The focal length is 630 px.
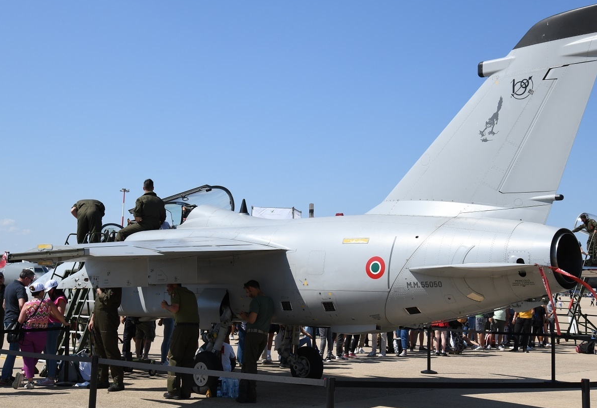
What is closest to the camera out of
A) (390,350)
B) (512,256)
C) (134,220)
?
(512,256)

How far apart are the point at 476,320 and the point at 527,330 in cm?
174

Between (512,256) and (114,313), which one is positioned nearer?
(512,256)

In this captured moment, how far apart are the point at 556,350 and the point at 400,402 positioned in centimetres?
1217

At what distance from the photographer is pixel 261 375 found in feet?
16.8

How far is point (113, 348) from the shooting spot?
9.58 m

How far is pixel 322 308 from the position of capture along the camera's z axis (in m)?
8.89

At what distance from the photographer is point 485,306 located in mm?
7744

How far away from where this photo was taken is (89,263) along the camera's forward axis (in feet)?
30.0

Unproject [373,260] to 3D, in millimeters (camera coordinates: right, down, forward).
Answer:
(989, 749, 8245)

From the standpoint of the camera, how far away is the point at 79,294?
11682mm

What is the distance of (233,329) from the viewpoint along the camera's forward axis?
19.6m

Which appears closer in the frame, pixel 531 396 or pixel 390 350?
pixel 531 396

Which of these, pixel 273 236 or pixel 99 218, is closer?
pixel 273 236

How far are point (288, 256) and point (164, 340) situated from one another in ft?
13.6

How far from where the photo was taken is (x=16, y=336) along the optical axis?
1002 cm

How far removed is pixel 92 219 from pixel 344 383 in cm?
816

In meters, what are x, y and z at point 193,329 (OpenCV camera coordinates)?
(-1.55, 1.85, 9.13)

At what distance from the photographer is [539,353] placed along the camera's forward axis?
18093mm

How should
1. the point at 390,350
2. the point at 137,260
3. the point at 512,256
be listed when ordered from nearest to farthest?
the point at 512,256, the point at 137,260, the point at 390,350

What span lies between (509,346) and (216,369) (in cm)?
1283

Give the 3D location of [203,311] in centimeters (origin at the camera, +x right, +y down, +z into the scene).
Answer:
(-151, 170, 990)

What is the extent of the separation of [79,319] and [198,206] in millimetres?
3061
